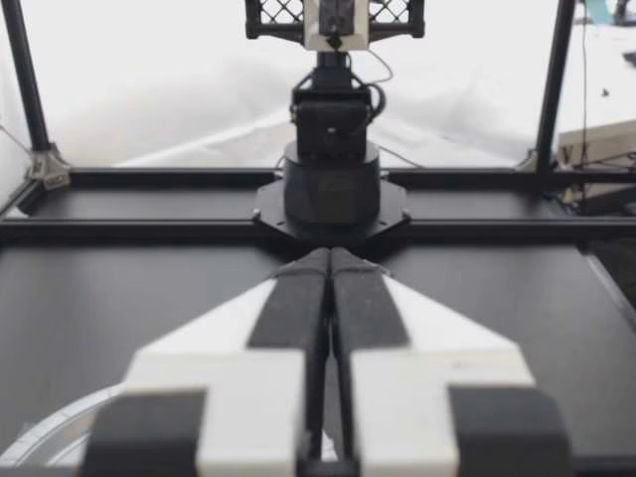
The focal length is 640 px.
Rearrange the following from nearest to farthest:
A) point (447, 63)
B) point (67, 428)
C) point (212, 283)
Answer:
point (67, 428) < point (212, 283) < point (447, 63)

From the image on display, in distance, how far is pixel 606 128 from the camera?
1.065m

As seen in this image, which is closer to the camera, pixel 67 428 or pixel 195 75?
pixel 67 428

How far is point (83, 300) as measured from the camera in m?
0.666

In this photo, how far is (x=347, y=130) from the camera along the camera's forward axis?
0.725m

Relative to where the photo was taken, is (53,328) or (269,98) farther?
(269,98)

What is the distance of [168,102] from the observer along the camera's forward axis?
1.019m

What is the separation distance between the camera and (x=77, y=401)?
515 millimetres

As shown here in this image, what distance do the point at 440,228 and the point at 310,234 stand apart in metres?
0.161

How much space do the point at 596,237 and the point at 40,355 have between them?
0.631 meters

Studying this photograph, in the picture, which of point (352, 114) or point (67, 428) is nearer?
point (67, 428)

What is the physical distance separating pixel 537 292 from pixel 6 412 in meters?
0.517

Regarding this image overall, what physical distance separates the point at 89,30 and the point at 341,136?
17.78 inches

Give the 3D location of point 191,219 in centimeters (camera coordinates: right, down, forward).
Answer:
(-18.3, -2.0, 79.4)

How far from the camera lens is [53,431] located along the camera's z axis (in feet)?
1.594

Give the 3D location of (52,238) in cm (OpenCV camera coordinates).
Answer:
(-35.4, 0.4, 78.4)

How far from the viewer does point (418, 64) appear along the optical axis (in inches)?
40.32

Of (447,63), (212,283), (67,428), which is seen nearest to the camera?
(67,428)

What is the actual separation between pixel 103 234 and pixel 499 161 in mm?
591

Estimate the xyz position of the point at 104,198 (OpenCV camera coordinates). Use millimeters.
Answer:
(-325, -52, 886)

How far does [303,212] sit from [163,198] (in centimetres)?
23.4

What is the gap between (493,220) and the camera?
78.5cm

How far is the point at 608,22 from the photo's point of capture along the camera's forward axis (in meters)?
1.751
